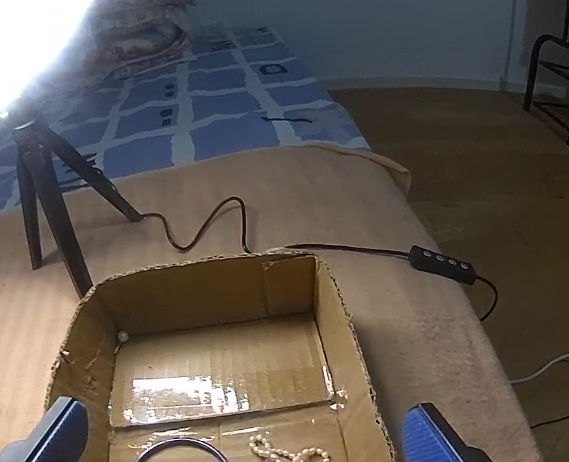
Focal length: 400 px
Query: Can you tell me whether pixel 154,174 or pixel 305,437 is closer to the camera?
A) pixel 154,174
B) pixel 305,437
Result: B
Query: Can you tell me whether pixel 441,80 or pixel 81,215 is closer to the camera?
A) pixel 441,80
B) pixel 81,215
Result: B
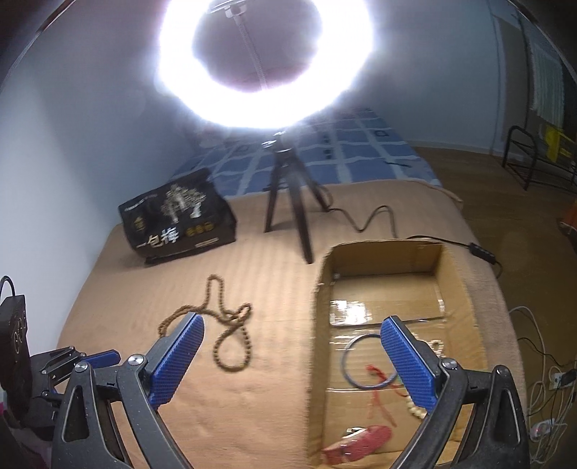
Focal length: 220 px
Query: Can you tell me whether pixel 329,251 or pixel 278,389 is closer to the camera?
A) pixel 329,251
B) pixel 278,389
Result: B
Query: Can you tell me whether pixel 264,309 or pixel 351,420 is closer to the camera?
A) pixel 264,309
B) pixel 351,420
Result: B
